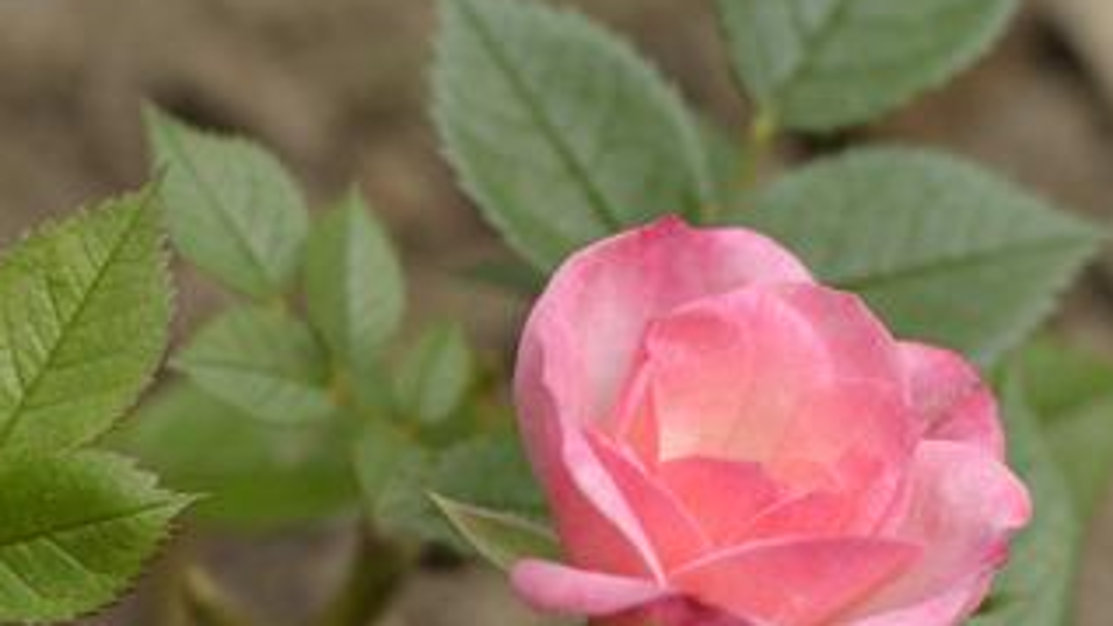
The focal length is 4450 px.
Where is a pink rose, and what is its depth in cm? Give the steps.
Location: (750, 466)
Edges: (530, 316), (967, 613)
Size in pixels = sqrt((967 - 530)**2 + (613 - 316)**2) = 528 px
Physical size ~ 3.5 cm
Distance = focal length * physical size / size in pixels = 4450 * 3.5 / 528 = 29.5 cm
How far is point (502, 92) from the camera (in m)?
0.344
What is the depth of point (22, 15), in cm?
55.3
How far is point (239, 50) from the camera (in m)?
0.552
